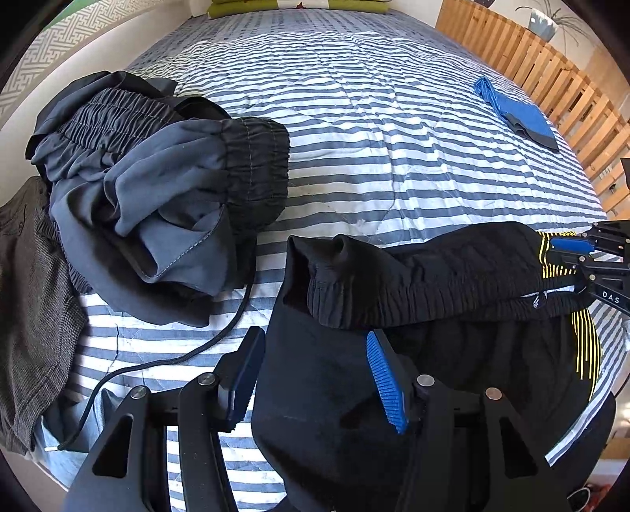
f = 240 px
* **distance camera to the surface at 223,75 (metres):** 0.273
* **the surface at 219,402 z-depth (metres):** 0.064
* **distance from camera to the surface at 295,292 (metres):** 0.152
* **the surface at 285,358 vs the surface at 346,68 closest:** surface at 285,358
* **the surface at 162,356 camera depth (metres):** 0.146
